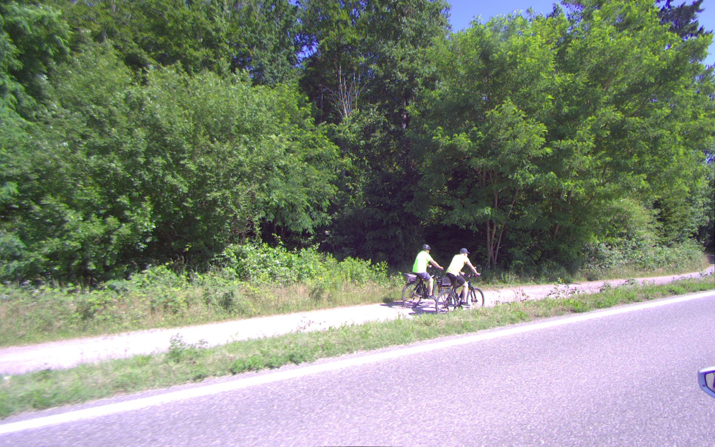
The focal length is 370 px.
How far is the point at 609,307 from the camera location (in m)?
7.06

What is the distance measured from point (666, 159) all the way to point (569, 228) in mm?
4598

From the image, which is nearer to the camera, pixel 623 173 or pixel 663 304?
pixel 663 304

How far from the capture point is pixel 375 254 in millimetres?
18834

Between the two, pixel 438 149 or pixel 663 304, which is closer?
pixel 663 304

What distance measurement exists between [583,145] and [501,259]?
275 inches

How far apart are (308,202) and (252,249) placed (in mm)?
7298

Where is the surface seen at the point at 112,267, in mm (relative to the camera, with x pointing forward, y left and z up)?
(10642, 7193, -1150)

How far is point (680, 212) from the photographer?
103 feet

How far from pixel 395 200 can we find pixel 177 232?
9.79 m

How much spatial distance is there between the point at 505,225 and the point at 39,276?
16878 millimetres

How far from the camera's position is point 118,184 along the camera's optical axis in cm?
982

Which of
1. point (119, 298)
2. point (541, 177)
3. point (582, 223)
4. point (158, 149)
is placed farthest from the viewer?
point (582, 223)

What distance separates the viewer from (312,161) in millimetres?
19295

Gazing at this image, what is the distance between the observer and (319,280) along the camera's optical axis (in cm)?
1125

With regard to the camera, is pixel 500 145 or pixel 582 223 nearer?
pixel 500 145

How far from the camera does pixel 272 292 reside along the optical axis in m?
10.4

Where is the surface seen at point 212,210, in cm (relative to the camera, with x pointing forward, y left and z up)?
(1104, 446, 46)

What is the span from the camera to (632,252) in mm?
22184

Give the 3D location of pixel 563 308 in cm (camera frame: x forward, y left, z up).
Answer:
(688, -382, -148)

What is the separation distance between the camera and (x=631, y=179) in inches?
556

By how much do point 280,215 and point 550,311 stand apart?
16638 mm

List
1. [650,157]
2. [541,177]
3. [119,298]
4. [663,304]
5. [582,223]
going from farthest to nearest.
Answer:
[582,223]
[650,157]
[541,177]
[119,298]
[663,304]
